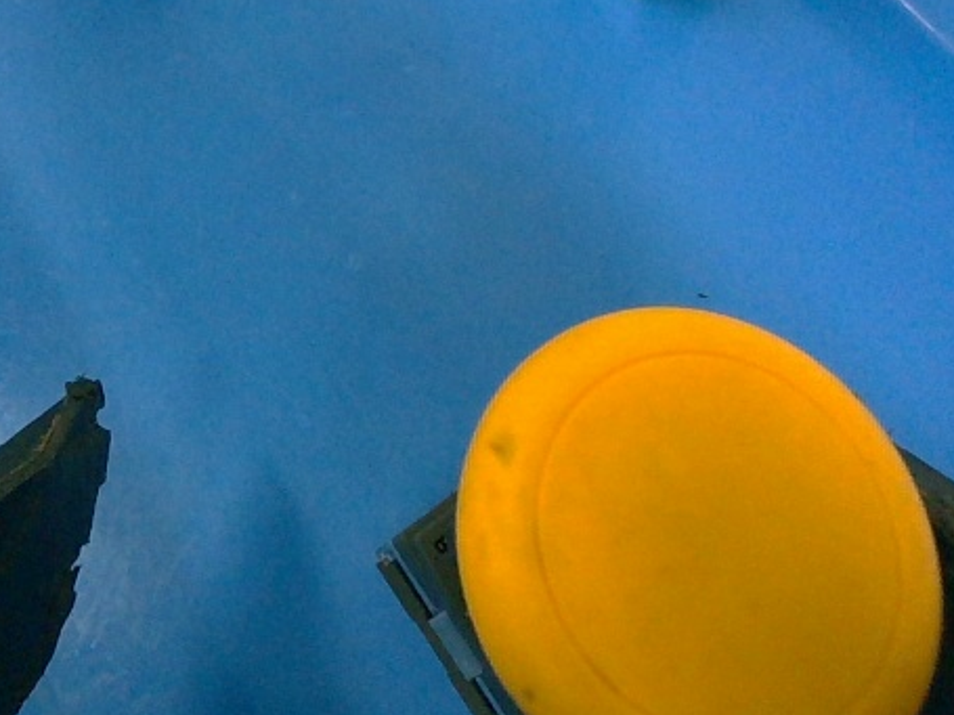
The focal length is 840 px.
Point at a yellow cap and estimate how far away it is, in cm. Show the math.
Location: (697, 531)
Opposite edges: (458, 513), (925, 513)
Span in the image = 925 − 458 = 467 px
Real span ≈ 3.9 cm
Depth = focal length × real span / span in the image = 840 × 3.9 / 467 = 7.0 cm
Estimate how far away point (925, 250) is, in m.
0.157
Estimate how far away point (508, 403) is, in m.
0.069
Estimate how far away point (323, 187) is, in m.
0.158
